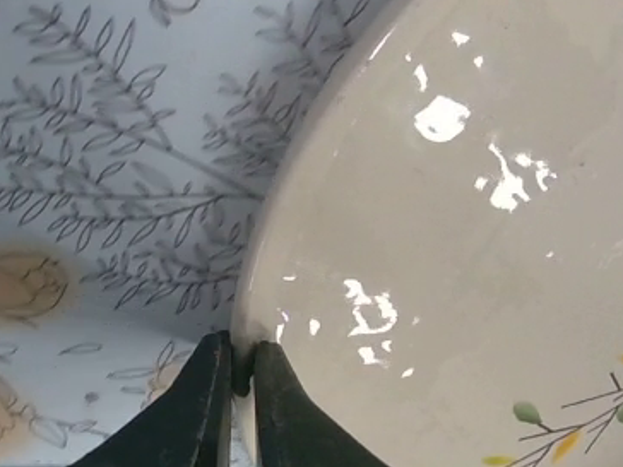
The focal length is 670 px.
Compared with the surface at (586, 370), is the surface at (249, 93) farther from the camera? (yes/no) No.
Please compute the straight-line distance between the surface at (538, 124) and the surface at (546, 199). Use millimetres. ~20 mm.
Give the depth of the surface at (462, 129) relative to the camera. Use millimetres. ~140 mm.
